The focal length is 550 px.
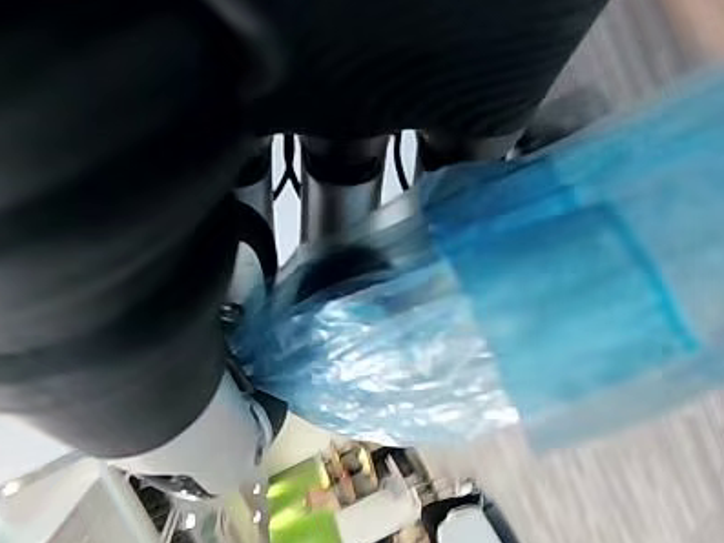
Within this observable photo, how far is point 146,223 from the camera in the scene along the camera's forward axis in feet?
0.165

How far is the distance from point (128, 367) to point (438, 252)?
4.1 cm

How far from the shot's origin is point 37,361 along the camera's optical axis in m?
0.056

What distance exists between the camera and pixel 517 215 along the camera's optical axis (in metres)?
0.071

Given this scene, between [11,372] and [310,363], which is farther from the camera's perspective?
[310,363]

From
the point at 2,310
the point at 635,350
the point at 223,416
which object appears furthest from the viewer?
the point at 223,416

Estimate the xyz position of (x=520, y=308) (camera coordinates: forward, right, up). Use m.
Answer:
(0.071, 0.019, -0.005)

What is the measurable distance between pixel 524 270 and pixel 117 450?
6.4 centimetres

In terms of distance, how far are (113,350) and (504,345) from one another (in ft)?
0.157

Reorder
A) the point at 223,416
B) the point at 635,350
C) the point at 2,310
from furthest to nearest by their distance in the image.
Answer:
the point at 223,416 → the point at 635,350 → the point at 2,310

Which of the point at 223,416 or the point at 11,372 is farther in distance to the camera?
the point at 223,416

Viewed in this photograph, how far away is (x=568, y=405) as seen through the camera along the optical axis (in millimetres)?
74

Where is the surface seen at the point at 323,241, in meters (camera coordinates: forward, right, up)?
(0.086, -0.006, 0.005)

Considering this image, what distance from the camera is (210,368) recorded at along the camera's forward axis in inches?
3.02

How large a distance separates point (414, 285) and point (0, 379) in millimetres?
51

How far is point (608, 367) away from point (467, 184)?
29mm

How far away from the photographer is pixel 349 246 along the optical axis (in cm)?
8.0

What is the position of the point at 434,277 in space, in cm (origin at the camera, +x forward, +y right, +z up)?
(7.3, 0.9, -0.1)

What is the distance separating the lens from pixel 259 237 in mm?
92

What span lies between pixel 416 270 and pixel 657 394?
33 millimetres

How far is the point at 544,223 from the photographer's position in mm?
70

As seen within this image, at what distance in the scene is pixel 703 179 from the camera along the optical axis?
0.064m

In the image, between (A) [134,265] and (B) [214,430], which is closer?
(A) [134,265]
